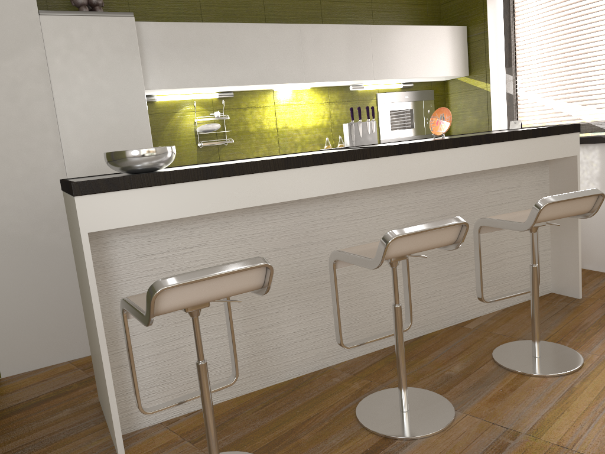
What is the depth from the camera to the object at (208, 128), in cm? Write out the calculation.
Edge pixels: (196, 130), (220, 126)
Actual size across the view ≈ 18.2 cm
Size in the image = sqrt((220 - 196)^2 + (130 - 126)^2) = 24 px
Focal length ≈ 520 px
Distance from the camera = focal length * actual size / size in the image = 520 * 18.2 / 24 = 394.3 cm
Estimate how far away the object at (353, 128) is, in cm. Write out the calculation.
Edge pixels: (351, 107), (353, 145)
Actual size across the view ≈ 32.5 cm
Size in the image = sqrt((353 - 351)^2 + (145 - 107)^2) = 38 px
Distance from the camera = focal length * actual size / size in the image = 520 * 32.5 / 38 = 444.7 cm
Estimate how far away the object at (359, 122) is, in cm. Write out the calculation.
Edge pixels: (359, 106), (360, 137)
Actual size across the view ≈ 26.3 cm
Size in the image = sqrt((360 - 359)^2 + (137 - 106)^2) = 31 px
Distance from the camera = focal length * actual size / size in the image = 520 * 26.3 / 31 = 441.2 cm
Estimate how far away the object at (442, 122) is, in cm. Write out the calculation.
Edge pixels: (442, 106), (442, 136)
Actual size across the view ≈ 19.3 cm
Size in the image = 136 - 106 = 30 px
Distance from the camera = focal length * actual size / size in the image = 520 * 19.3 / 30 = 334.5 cm
